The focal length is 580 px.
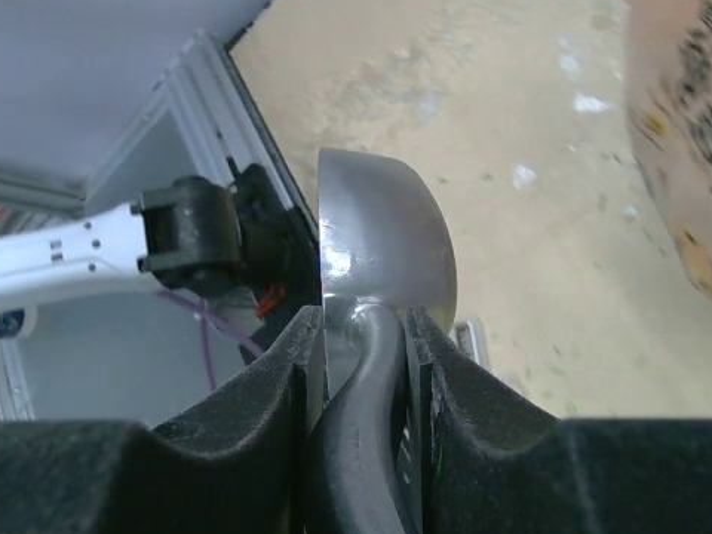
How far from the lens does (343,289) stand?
152mm

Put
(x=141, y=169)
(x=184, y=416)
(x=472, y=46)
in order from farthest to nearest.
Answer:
(x=141, y=169)
(x=472, y=46)
(x=184, y=416)

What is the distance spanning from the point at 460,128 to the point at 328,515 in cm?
43.0

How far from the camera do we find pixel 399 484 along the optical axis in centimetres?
9.5

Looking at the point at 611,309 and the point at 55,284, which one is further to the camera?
the point at 55,284

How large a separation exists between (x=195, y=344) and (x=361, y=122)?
0.969 ft

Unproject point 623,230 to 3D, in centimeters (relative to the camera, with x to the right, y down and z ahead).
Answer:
(18.7, -2.5, 40.0)

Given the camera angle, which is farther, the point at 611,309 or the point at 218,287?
the point at 218,287

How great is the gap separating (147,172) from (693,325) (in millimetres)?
601

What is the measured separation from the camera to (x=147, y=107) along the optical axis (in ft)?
2.35

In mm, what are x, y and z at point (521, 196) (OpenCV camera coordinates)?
(127, -54, 444)

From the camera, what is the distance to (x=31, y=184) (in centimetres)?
73.3

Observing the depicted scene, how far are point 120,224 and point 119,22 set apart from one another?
11.53 inches

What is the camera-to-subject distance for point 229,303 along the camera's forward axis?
1.976ft

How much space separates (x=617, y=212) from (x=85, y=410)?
0.66 m

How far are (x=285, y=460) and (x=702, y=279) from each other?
0.26 meters

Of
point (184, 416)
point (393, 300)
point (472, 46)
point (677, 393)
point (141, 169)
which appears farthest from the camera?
point (141, 169)

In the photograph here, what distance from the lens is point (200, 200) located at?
0.46 m

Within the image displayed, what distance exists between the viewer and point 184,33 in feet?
2.18

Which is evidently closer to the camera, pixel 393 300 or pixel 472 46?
pixel 393 300

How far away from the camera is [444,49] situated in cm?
49.5

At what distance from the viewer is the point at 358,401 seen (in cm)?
10.9

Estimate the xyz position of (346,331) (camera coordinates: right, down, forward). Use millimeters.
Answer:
(-2, 16, 145)
